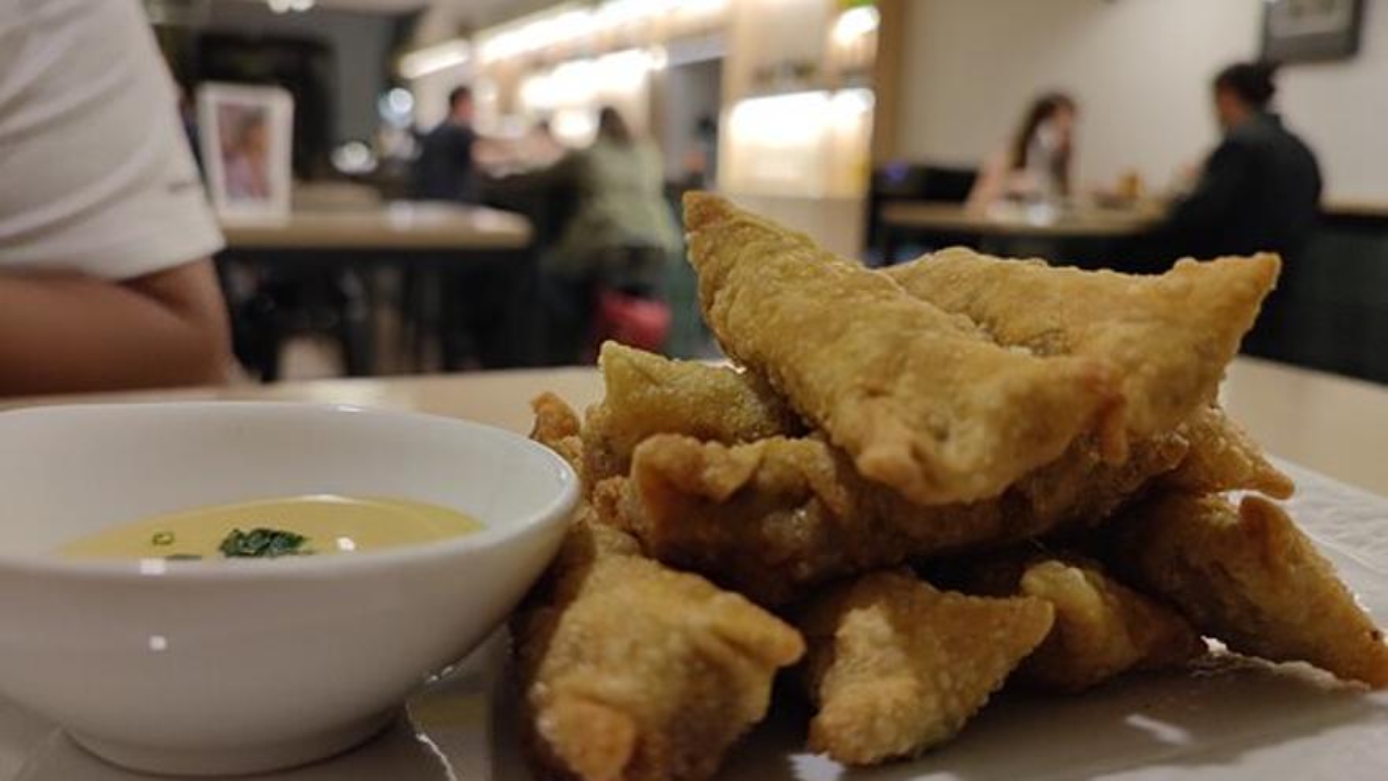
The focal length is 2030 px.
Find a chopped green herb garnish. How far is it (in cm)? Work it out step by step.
Location: (262, 543)
Edges: (218, 546), (308, 540)
Span in the image = sqrt((308 - 218)^2 + (546 - 540)^2) = 90 px
Physical span ≈ 1.4 cm
Distance from the camera = focal length * physical span / span in the image = 2030 * 1.4 / 90 = 31.6 cm
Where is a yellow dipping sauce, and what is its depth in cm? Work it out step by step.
Location: (283, 516)
Edges: (59, 551), (475, 519)
Span in the image = sqrt((475 - 59)^2 + (551 - 519)^2) = 417 px
Physical span ≈ 6.9 cm
Distance from the camera = focal length * physical span / span in the image = 2030 * 6.9 / 417 = 33.6 cm
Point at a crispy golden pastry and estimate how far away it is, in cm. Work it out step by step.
Location: (839, 510)
Edges: (617, 515), (1180, 458)
Span in the image = sqrt((1180 - 617)^2 + (515 - 458)^2) = 566 px
Physical span ≈ 8.8 cm
Distance from the camera = focal length * physical span / span in the image = 2030 * 8.8 / 566 = 31.6 cm
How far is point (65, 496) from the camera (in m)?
0.338
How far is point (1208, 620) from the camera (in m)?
0.332
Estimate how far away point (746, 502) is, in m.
0.316
